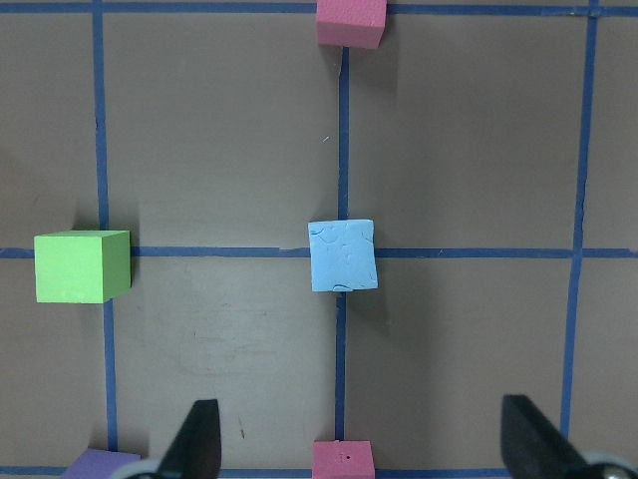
How much distance separates the camera from the point at (390, 21)? I need it in millimeters. Answer: 450 millimetres
Measure the point at (101, 81) to the point at (484, 376), straight line. I need it in millimeters. Answer: 491 millimetres
How far into the scene is the point at (118, 422), counting from the camera? I need it in millimeters. Answer: 489 millimetres
Tell me how far into the scene the point at (568, 72) sits, measured from the camera. I need it in millimeters. Answer: 454 millimetres
What depth would a depth sensor at the camera report for the point at (426, 452)? I need it in millimeters. Answer: 493 millimetres
depth from camera for the point at (167, 140)
I need it in millimeters. Answer: 460 millimetres
I'd like the distance from the camera to the point at (101, 81). I need it in millimeters. Answer: 454 millimetres
